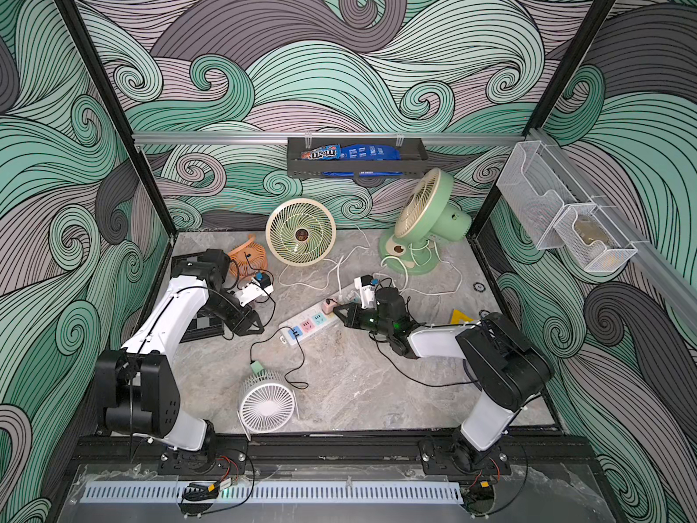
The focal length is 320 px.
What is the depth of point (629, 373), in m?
0.677
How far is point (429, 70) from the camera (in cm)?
84.2
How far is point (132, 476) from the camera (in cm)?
72.1
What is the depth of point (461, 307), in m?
1.015
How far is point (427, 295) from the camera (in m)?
1.048
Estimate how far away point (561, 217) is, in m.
0.732
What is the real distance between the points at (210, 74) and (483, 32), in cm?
69.7
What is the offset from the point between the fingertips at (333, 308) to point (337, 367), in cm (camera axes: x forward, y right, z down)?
-2.7, 0.8, 15.9
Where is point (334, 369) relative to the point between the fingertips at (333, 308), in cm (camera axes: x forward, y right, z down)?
-3.1, -0.1, 16.2
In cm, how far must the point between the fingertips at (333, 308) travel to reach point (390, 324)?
21.5
